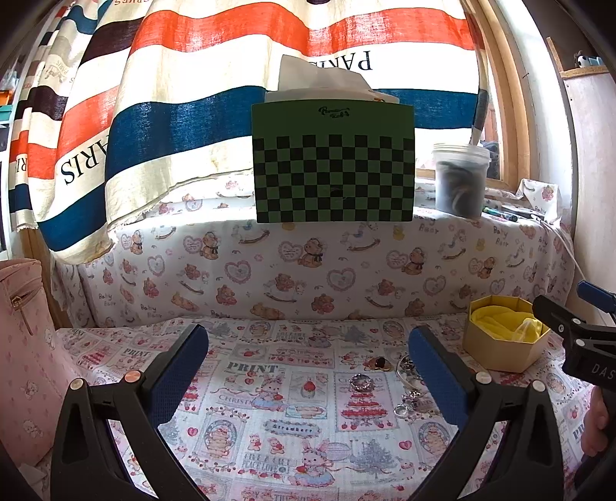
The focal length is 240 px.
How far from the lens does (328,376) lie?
0.698 feet

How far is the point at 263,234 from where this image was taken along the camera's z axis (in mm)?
277

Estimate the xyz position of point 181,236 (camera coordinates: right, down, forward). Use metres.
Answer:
(-0.166, -0.028, 0.283)

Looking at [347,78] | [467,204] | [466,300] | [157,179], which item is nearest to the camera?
[157,179]

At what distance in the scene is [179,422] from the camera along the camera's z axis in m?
0.148

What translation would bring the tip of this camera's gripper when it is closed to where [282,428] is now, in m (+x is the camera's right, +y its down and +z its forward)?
(-0.019, 0.103, 0.024)

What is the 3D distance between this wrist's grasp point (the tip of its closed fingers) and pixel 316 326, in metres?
0.176

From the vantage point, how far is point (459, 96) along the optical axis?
22.8 cm

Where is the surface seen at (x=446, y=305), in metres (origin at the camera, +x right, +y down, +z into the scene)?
(0.206, 0.070, 0.300)

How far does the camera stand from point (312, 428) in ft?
0.507

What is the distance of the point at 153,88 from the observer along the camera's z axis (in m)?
0.159

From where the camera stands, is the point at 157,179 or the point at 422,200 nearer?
the point at 157,179

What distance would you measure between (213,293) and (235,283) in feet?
0.124

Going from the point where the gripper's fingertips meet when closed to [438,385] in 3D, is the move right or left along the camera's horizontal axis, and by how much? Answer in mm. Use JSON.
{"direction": "right", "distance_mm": 50}

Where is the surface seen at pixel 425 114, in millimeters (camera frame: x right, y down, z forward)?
(176, -211, 272)

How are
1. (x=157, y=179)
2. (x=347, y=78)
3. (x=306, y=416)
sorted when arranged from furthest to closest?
(x=347, y=78), (x=157, y=179), (x=306, y=416)

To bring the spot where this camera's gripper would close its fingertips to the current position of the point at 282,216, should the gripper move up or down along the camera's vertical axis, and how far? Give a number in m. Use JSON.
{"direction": "up", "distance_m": 0.078}

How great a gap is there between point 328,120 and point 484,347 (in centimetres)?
29.3

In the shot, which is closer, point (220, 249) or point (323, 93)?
point (323, 93)

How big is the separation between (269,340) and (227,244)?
0.421 feet

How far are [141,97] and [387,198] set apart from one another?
282 millimetres

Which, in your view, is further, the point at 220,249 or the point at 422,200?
the point at 422,200

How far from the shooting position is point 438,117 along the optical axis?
26.5 cm

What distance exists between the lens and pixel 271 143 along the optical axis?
0.718ft

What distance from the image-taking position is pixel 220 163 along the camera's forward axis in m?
0.250

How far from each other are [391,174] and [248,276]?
210mm

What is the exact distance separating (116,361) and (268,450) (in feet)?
0.781
